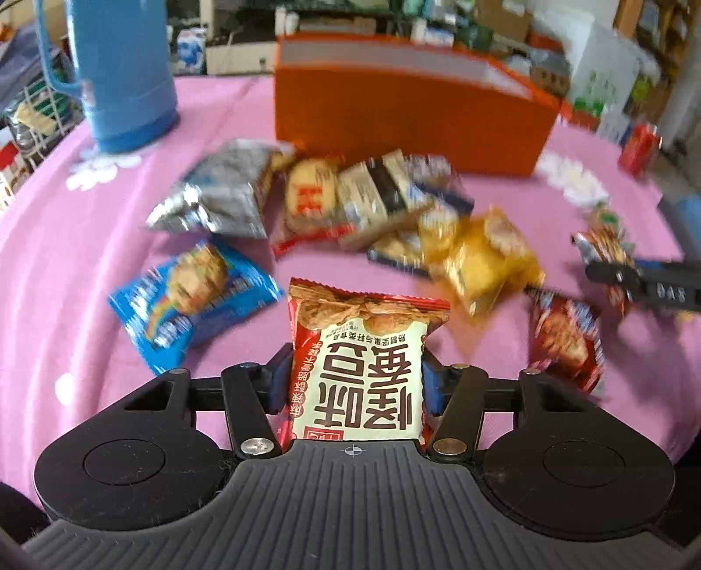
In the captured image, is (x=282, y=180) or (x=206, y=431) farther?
(x=282, y=180)

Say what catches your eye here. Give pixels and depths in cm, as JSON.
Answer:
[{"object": "blue cookie packet", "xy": [193, 303], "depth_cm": 16.3}, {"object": "yellow packet", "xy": [478, 259], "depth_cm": 18.0}, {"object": "open orange box", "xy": [408, 114], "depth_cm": 25.5}, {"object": "tall blue thermos", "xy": [123, 70], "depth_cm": 23.4}]

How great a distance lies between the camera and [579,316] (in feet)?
0.612

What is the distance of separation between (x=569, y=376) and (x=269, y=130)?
14.63 inches

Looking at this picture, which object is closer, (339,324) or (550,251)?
(339,324)

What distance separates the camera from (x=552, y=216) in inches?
11.82

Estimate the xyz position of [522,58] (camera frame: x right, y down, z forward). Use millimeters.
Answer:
(881, -1162, 1296)

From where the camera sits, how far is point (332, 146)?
0.895 feet

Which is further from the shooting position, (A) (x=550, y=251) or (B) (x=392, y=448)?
(A) (x=550, y=251)

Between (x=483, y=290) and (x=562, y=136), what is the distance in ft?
1.666

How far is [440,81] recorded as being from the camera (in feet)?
0.760

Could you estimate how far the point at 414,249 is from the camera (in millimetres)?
226

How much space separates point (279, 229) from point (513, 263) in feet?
0.513

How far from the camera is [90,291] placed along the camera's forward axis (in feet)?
0.599

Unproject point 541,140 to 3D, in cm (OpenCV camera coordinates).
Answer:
(20.0, -14.7, 29.2)

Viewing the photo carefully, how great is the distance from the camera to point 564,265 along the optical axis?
10.06 inches

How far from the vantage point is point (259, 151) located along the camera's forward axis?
8.91 inches

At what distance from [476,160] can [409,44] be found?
0.618ft
